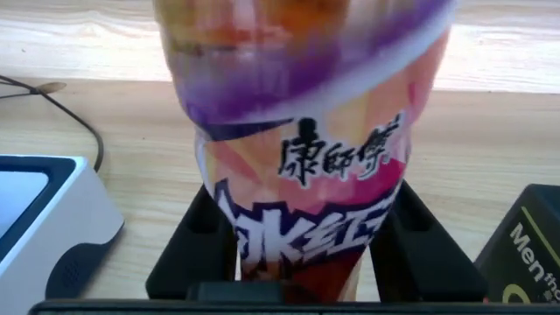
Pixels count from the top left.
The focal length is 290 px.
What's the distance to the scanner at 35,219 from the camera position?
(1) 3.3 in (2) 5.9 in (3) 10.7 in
2
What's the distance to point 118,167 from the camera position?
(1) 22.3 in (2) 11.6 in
2
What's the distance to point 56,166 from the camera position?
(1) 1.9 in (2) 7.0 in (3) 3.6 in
2
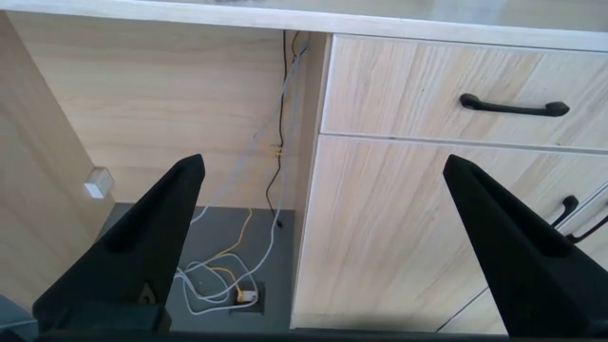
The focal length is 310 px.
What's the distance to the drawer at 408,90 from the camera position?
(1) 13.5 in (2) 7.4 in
1
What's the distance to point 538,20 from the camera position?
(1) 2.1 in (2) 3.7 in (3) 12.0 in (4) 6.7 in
3
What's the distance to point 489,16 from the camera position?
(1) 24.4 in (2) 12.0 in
2
